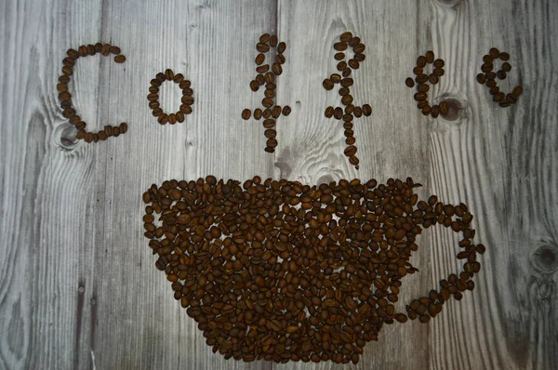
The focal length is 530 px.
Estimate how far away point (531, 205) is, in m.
0.482
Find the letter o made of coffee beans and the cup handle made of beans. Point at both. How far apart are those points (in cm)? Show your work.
Letter o made of coffee beans: at (184, 99), depth ≈ 47.8 cm
Cup handle made of beans: at (453, 280), depth ≈ 47.2 cm
Difference in the image plane ≈ 28.7 cm
Depth difference = 47.8 - 47.2 = 0.6 cm
Distance = sqrt(difference in the image plane^2 + depth difference^2) = sqrt(28.7^2 + 0.6^2) = 28.7 cm
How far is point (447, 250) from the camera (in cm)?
47.7
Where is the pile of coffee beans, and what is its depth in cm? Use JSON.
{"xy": [297, 262], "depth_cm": 46.6}
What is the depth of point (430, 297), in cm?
46.9
